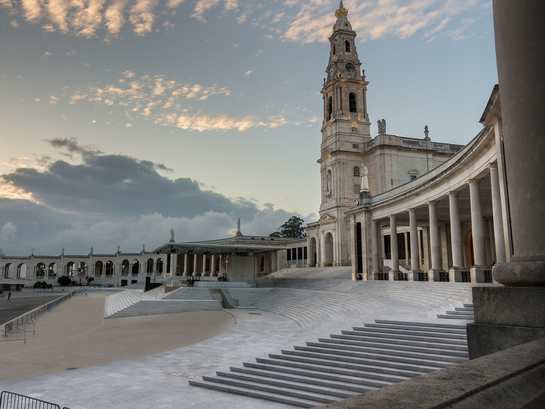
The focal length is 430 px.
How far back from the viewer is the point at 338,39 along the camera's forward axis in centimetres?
6187

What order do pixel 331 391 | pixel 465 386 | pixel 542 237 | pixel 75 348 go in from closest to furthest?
pixel 465 386, pixel 542 237, pixel 331 391, pixel 75 348

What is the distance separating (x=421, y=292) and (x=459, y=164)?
286 inches

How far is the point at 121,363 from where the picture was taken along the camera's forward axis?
15.4 metres

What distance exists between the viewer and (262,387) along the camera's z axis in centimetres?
1151

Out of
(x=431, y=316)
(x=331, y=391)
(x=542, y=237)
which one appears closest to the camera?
(x=542, y=237)

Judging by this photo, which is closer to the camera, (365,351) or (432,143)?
(365,351)

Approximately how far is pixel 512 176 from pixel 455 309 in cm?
1364

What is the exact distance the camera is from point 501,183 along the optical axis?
1565 centimetres

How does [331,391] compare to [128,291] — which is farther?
[128,291]

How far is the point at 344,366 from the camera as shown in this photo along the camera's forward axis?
11693 mm

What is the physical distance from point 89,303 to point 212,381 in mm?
39816

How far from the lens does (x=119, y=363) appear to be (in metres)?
15.5

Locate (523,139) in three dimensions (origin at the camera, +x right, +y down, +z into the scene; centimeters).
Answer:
(212, -54, 360)

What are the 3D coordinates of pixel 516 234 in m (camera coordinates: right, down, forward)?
(2.13, 0.26, 3.73)

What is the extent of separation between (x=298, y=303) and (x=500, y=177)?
63.1 ft

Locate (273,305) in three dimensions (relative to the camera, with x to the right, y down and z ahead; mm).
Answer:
(66, 8300, 35143)

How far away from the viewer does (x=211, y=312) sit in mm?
33825

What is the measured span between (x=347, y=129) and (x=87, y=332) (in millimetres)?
44178

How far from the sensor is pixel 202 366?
14498mm

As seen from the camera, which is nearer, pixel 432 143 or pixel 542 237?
pixel 542 237

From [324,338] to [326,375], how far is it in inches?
117

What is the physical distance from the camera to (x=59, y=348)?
19.3 m
